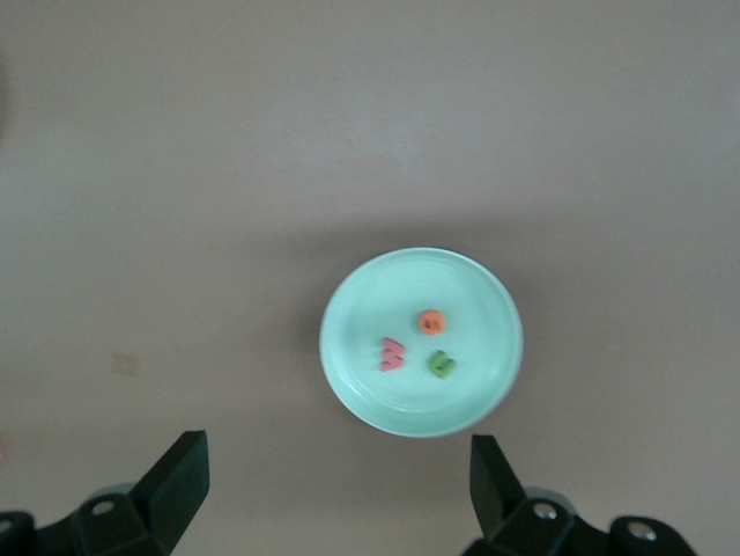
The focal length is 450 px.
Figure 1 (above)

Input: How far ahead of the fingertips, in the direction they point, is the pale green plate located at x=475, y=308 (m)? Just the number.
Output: 0.292
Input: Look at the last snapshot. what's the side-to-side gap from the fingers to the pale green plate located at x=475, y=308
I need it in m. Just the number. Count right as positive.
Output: 0.118
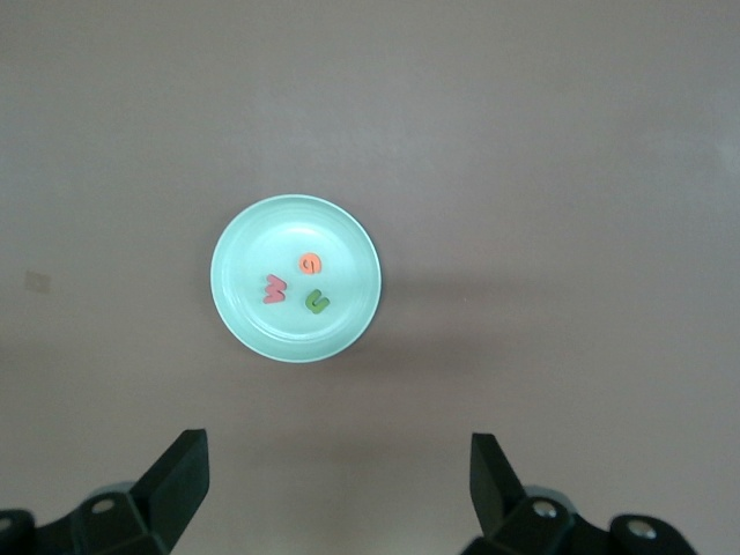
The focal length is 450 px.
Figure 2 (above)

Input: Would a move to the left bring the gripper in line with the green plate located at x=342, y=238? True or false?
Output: true
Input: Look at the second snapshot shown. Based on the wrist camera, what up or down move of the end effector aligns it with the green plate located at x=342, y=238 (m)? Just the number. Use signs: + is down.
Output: -0.066
